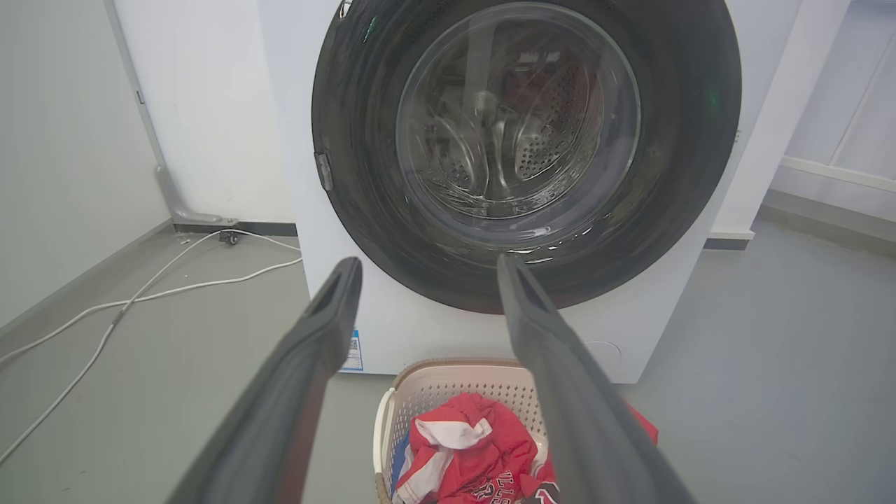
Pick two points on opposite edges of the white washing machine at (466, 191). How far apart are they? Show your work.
True size ≈ 59.5 cm
Opposite edges: (292, 191), (725, 191)
Apparent size = 725 − 292 = 433 px
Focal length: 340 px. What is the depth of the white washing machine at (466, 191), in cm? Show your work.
Distance = focal length × true size / apparent size = 340 × 59.5 / 433 = 46.7 cm
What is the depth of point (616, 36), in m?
0.358
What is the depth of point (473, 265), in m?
0.492
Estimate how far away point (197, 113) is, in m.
0.995
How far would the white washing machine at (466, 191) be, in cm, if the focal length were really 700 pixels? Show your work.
Distance = focal length × true size / apparent size = 700 × 59.5 / 433 = 96.2 cm
